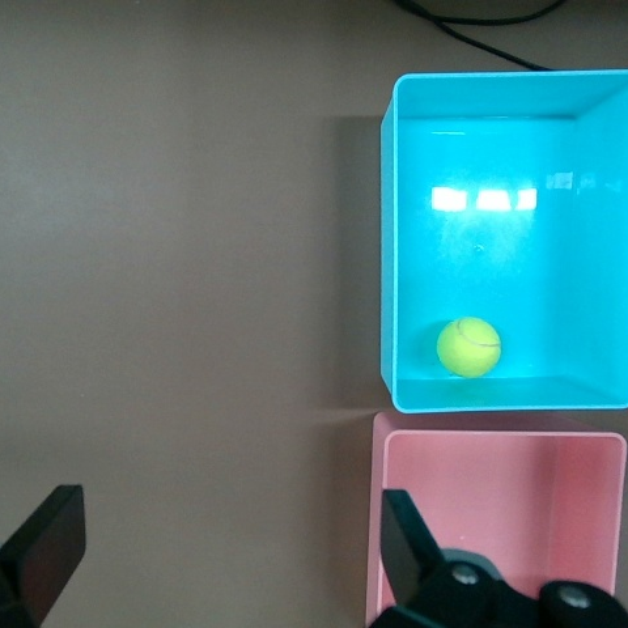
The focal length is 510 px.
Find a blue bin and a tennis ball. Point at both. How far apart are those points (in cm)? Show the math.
Blue bin: at (516, 170), depth ≈ 57.3 cm
Tennis ball: at (469, 340), depth ≈ 52.9 cm
Offset in the image plane ≈ 20.4 cm
Depth offset = 57.3 − 52.9 = 4.4 cm
Total distance = √(offset in the image plane² + depth offset²) = √(20.4² + 4.4²) = 20.9 cm
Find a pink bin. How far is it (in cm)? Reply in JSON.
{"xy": [518, 489], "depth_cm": 60.5}
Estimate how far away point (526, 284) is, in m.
0.584
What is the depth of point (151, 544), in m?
0.614
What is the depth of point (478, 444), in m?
0.601
